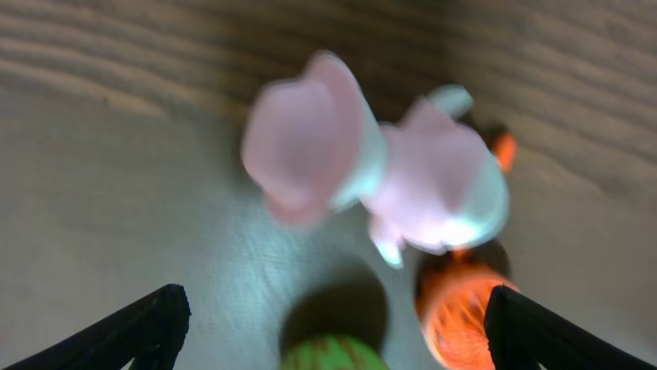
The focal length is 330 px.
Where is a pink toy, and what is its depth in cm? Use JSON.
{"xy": [324, 159], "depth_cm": 10.9}
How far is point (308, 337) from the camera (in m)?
0.183
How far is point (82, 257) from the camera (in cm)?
17.0
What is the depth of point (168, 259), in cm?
17.2
